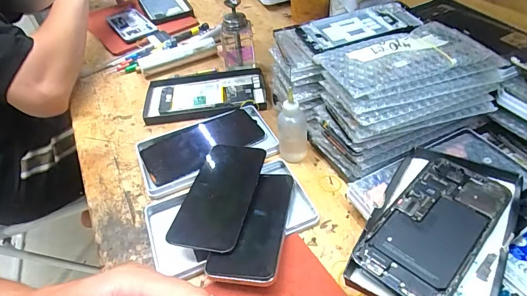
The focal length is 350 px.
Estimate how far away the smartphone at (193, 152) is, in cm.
49.7
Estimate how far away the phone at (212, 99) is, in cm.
58.8
